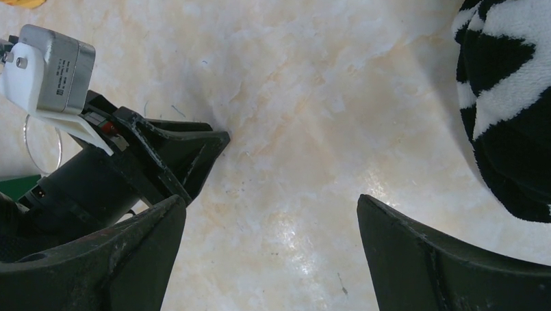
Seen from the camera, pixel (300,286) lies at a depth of 299 millimetres.
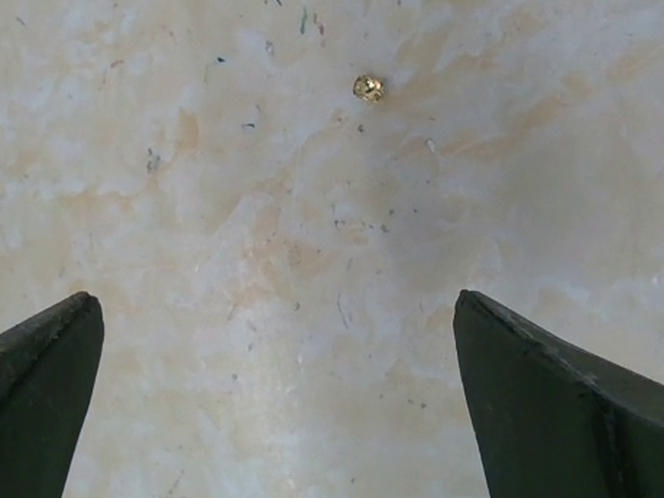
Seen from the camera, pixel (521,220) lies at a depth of 245 millimetres.
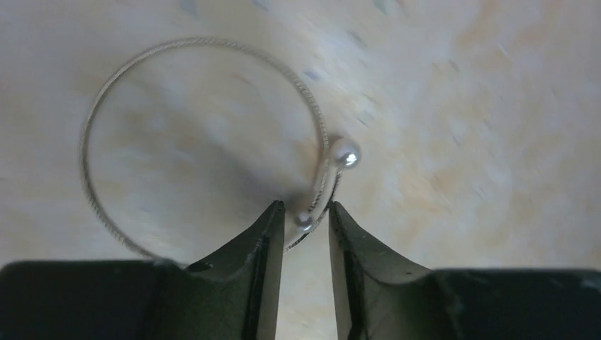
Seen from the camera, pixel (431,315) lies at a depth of 36 millimetres.
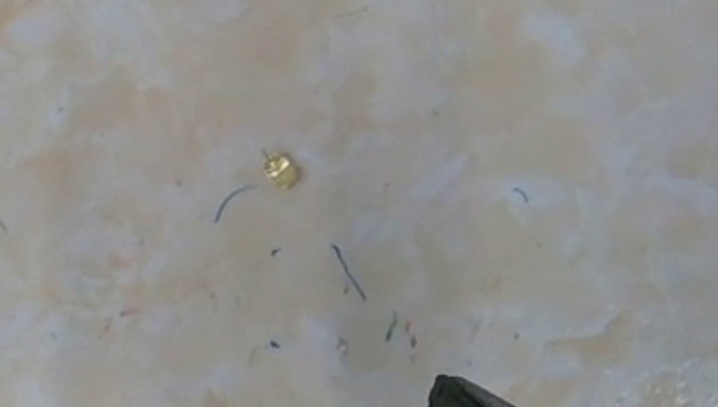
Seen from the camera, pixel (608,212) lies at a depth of 317 millimetres.
